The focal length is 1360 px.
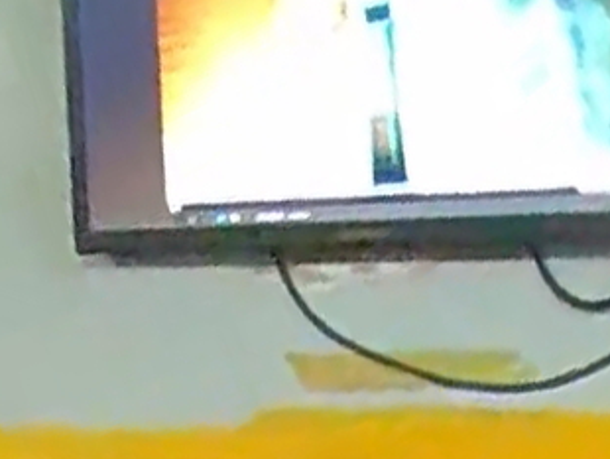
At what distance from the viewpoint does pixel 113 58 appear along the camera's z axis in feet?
3.734

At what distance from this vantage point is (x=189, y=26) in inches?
41.65

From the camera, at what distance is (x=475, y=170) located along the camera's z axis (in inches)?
39.70

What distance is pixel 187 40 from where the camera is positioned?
3.485 feet

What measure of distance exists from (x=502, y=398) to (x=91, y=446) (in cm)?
34.9

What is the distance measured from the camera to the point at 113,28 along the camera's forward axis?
114.0 cm

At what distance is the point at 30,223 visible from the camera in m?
1.125

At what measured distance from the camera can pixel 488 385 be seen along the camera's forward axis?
1.041 meters

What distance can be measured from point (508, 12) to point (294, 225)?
0.750ft

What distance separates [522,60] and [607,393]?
0.833 ft

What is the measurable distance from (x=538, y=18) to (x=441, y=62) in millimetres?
77

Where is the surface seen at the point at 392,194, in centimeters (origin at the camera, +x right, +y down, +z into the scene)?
(6.6, -2.7, 102.6)

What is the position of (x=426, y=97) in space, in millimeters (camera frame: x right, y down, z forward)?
(91, -99, 1022)

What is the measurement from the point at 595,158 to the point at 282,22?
257 millimetres

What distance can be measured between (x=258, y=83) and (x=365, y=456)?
0.304m

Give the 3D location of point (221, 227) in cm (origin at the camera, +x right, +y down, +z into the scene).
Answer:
(-6.6, -0.2, 107.1)

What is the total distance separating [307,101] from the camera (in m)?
1.059

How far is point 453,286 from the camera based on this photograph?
40.67 inches
